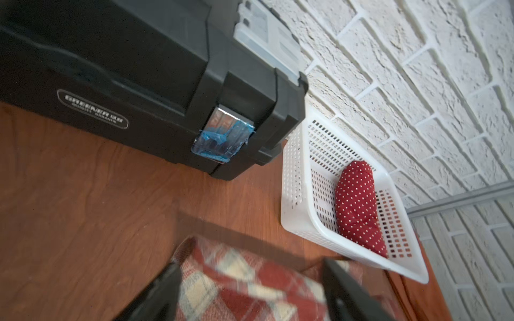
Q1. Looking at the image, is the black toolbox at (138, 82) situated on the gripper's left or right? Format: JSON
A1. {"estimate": "left"}

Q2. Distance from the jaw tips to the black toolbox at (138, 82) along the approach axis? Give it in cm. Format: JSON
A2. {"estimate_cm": 10.4}

